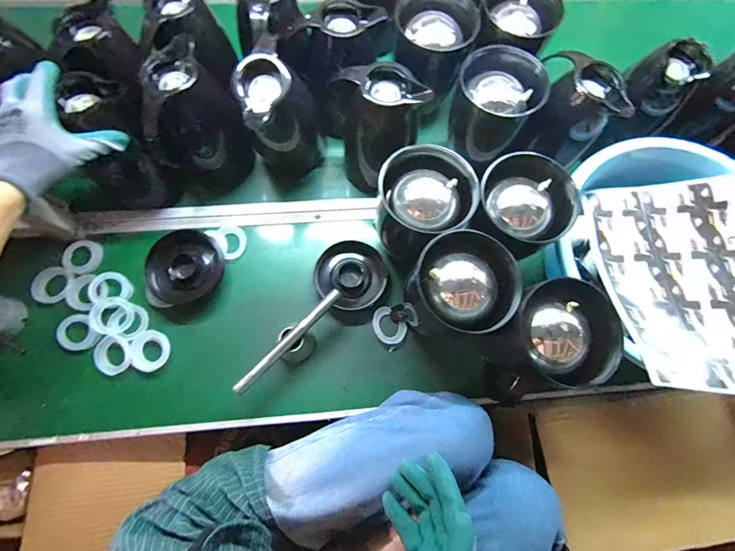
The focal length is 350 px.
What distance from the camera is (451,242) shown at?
50.9cm

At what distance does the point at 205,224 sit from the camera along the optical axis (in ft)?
2.02

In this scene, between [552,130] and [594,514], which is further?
[552,130]

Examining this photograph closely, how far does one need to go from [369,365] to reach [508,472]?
0.24m

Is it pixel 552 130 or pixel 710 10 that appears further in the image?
pixel 710 10

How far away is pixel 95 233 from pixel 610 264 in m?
0.85

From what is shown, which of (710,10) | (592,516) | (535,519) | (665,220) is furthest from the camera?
(710,10)

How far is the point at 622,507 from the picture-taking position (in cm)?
50.8

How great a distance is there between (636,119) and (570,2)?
497 mm

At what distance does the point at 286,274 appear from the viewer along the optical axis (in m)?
0.61

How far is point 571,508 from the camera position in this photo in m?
0.50

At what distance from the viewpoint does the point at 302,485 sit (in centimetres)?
43.8

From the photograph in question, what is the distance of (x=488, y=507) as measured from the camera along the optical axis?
41.5 centimetres

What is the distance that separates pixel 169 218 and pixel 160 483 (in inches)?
16.98

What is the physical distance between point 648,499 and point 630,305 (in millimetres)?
286

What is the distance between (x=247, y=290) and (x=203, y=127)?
0.28 m

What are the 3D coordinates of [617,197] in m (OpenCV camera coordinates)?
(0.422, -0.131, 0.592)

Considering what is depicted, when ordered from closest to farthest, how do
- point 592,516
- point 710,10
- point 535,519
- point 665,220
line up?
1. point 535,519
2. point 592,516
3. point 665,220
4. point 710,10

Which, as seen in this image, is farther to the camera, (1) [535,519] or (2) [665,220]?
(2) [665,220]

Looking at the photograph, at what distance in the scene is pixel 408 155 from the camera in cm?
46.7

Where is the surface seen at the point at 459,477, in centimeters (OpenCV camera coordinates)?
(10.9, 24.1, 41.7)

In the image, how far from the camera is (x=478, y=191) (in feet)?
1.50

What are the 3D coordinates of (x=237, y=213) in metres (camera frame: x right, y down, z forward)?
(-0.237, -0.113, 0.639)
